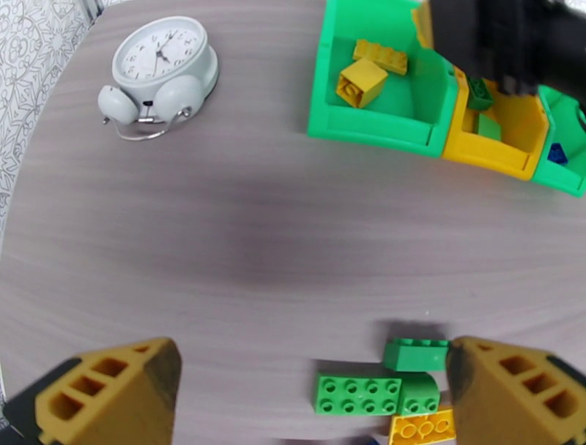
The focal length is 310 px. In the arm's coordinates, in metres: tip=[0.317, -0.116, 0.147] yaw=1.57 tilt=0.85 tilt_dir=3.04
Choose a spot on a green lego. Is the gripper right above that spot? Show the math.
Green lego: at (340, 396)
Going straight down, the gripper lands at: (286, 340)
Gap right in the picture ~ 0.037 m
Gap up in the picture ~ -0.043 m
Picture right, in the arm's axes = (cos(yaw), sin(yaw)) = (cos(1.57), sin(1.57)) = (0.001, 1.000)
Picture up, in the arm's axes = (-sin(yaw), cos(yaw)) = (-1.000, 0.001)
Move = gap right * picture right + gap up * picture up = 0.037 * (0.001, 1.000) + (-0.043) * (-1.000, 0.001) = (0.043, 0.037) m
Target = tip + move = (0.317, -0.116) + (0.043, 0.037) = (0.360, -0.079) m
Distance to move = sqrt(0.043**2 + 0.037**2) = 0.057 m
Lined up (within 0.02 m)? 0.057 >= 0.02, so no
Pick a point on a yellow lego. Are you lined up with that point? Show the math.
Yellow lego: at (430, 428)
Going straight down, the gripper lands at: (286, 340)
Gap right in the picture ~ 0.114 m
Gap up in the picture ~ -0.086 m
Picture right, in the arm's axes = (cos(yaw), sin(yaw)) = (cos(1.57), sin(1.57)) = (0.001, 1.000)
Picture up, in the arm's axes = (-sin(yaw), cos(yaw)) = (-1.000, 0.001)
Move = gap right * picture right + gap up * picture up = 0.114 * (0.001, 1.000) + (-0.086) * (-1.000, 0.001) = (0.086, 0.114) m
Target = tip + move = (0.317, -0.116) + (0.086, 0.114) = (0.403, -0.002) m
Distance to move = sqrt(0.086**2 + 0.114**2) = 0.143 m
Lined up (within 0.02 m)? 0.143 >= 0.02, so no
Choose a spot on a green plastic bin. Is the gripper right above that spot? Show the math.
Green plastic bin: at (349, 20)
Going straight down, the gripper lands at: (286, 340)
Gap right in the picture ~ 0.057 m
Gap up in the picture ~ 0.324 m
Picture right, in the arm's axes = (cos(yaw), sin(yaw)) = (cos(1.57), sin(1.57)) = (0.001, 1.000)
Picture up, in the arm's axes = (-sin(yaw), cos(yaw)) = (-1.000, 0.001)
Move = gap right * picture right + gap up * picture up = 0.057 * (0.001, 1.000) + 0.324 * (-1.000, 0.001) = (-0.324, 0.057) m
Target = tip + move = (0.317, -0.116) + (-0.324, 0.057) = (-0.007, -0.059) m
Distance to move = sqrt((-0.324)**2 + 0.057**2) = 0.329 m
Lined up (within 0.02 m)? 0.329 >= 0.02, so no
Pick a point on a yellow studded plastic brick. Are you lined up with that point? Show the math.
Yellow studded plastic brick: at (361, 82)
Going straight down, the gripper lands at: (286, 340)
Gap right in the picture ~ 0.060 m
Gap up in the picture ~ 0.220 m
Picture right, in the arm's axes = (cos(yaw), sin(yaw)) = (cos(1.57), sin(1.57)) = (0.001, 1.000)
Picture up, in the arm's axes = (-sin(yaw), cos(yaw)) = (-1.000, 0.001)
Move = gap right * picture right + gap up * picture up = 0.060 * (0.001, 1.000) + 0.220 * (-1.000, 0.001) = (-0.220, 0.060) m
Target = tip + move = (0.317, -0.116) + (-0.220, 0.060) = (0.097, -0.056) m
Distance to move = sqrt((-0.220)**2 + 0.060**2) = 0.228 m
Lined up (within 0.02 m)? 0.228 >= 0.02, so no
